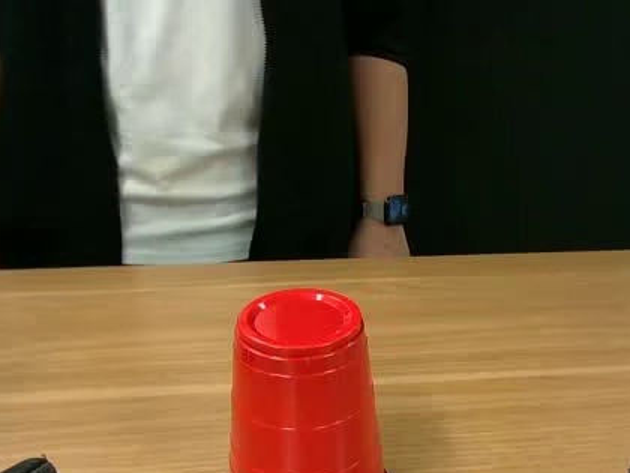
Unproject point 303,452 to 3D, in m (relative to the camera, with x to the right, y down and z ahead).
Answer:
(-0.005, 0.103, 0.270)

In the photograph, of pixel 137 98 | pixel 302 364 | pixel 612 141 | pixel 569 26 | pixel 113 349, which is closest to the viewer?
pixel 302 364

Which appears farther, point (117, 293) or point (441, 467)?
point (117, 293)

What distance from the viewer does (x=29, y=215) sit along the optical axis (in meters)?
0.677

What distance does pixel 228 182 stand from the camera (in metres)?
0.676

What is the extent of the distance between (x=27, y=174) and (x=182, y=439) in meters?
0.420

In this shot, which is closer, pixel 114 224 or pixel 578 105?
pixel 114 224

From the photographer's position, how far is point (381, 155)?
69.8cm

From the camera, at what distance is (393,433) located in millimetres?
370

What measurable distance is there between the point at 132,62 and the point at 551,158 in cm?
58.8

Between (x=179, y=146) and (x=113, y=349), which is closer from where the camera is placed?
(x=113, y=349)

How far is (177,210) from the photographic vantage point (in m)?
0.676

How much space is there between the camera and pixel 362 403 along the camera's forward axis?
0.280 m

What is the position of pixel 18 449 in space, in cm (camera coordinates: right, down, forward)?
(-18.9, 13.6, 36.7)

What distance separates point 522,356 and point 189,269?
1.163 feet

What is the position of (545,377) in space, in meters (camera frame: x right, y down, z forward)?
(0.172, 0.106, 0.422)

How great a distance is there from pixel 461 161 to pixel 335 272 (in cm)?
32.3

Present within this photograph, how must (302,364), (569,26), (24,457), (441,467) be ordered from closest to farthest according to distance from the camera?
(302,364), (441,467), (24,457), (569,26)

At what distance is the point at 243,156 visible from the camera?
0.674m

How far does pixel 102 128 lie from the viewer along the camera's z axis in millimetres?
644

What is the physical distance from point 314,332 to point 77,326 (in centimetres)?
32.6

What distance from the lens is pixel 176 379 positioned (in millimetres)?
437

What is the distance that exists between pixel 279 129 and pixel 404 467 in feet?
1.415
